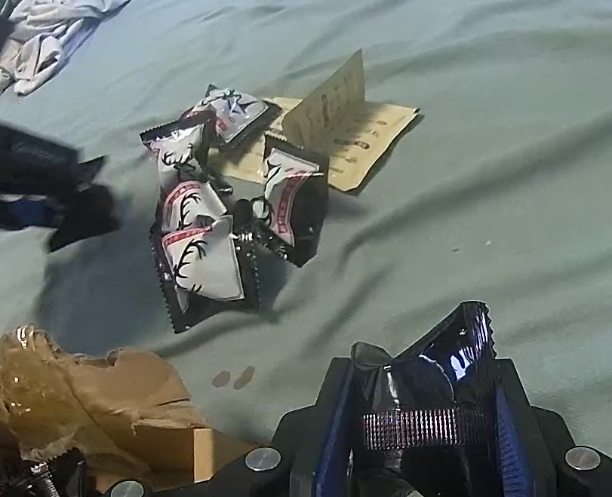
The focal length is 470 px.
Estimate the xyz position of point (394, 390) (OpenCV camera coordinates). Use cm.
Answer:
(2.1, 3.6, 11.3)

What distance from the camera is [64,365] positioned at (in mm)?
147

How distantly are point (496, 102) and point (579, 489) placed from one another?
0.855 feet

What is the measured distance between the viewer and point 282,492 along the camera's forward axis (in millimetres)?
74

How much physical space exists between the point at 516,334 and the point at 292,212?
126mm

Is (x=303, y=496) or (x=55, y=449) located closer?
(x=303, y=496)

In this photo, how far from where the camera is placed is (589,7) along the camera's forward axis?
1.026ft

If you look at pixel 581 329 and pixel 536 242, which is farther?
pixel 536 242

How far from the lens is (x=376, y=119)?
0.288 metres

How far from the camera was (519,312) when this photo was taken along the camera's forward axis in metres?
0.189

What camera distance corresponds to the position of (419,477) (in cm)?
9.8

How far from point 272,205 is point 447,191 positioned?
0.093 meters

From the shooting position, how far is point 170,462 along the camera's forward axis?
0.580ft

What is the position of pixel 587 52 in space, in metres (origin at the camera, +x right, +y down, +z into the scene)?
(0.200, -0.150, 0.277)

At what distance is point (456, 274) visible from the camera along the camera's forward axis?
0.691ft

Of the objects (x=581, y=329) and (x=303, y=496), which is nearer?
(x=303, y=496)

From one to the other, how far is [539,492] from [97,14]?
81.5cm

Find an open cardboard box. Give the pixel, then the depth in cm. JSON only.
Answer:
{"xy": [119, 398], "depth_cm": 15.1}
